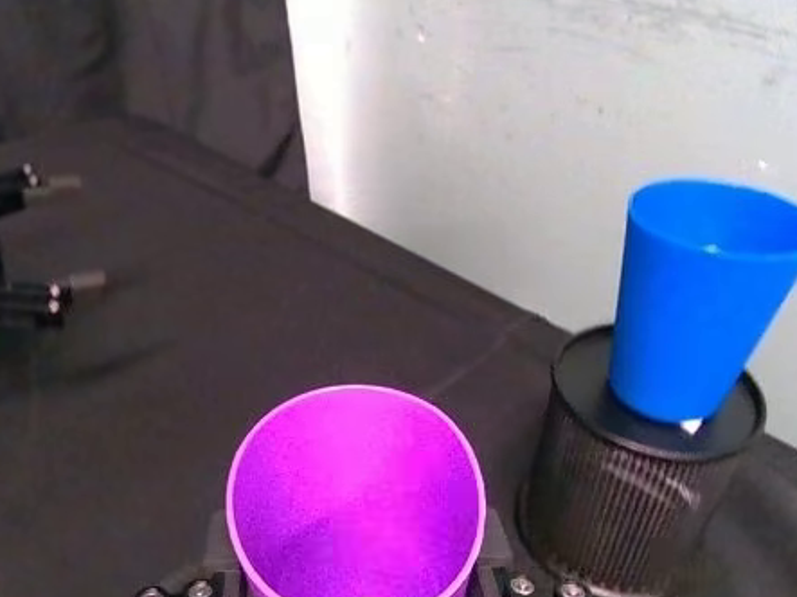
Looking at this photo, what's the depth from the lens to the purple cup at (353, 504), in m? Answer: 0.175
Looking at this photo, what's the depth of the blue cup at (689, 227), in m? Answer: 0.285
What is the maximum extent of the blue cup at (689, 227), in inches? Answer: 3.6
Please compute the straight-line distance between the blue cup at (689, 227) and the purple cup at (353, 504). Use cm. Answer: 19.9
